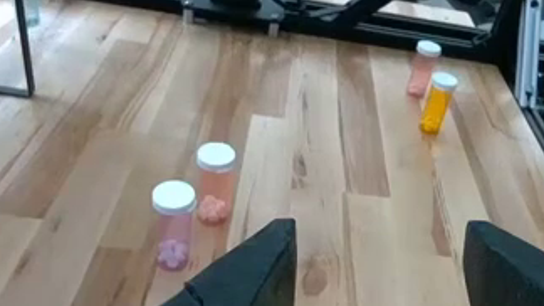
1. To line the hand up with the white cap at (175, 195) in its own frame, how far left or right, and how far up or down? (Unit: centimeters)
11.6 cm to the left and 8.8 cm down
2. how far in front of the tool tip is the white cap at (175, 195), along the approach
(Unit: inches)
8.6 in
